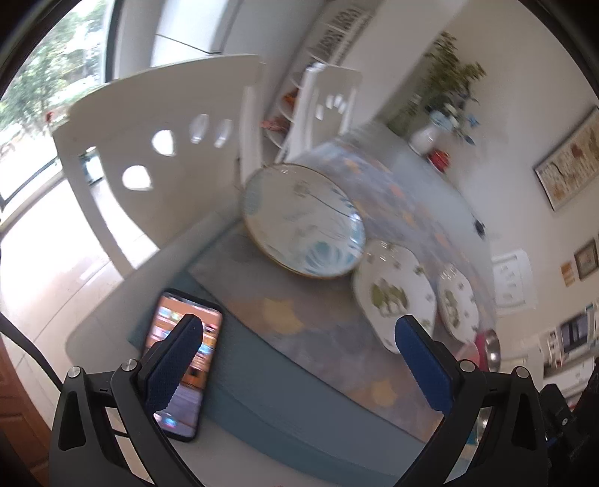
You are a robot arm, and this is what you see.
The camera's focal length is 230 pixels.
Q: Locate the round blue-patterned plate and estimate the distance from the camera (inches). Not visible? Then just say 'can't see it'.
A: (303, 221), 14.1 inches
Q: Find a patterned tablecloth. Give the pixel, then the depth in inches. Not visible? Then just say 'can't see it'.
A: (285, 337), 10.2 inches
